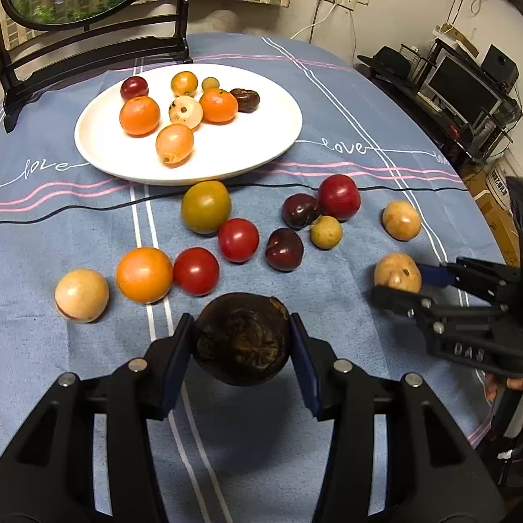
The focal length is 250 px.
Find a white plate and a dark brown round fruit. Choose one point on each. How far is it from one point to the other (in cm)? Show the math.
White plate: at (240, 146), depth ≈ 23.9 cm
Dark brown round fruit: at (242, 342), depth ≈ 9.7 cm
Gap across the image ≈ 14.9 cm
Depth gap = 23.9 - 9.7 = 14.2 cm
Distance = sqrt(gap across the image^2 + depth gap^2) = sqrt(14.9^2 + 14.2^2) = 20.6 cm
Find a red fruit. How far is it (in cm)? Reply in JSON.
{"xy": [338, 196], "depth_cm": 19.5}
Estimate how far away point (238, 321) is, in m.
0.10
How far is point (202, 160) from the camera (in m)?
0.22
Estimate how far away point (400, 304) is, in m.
0.14
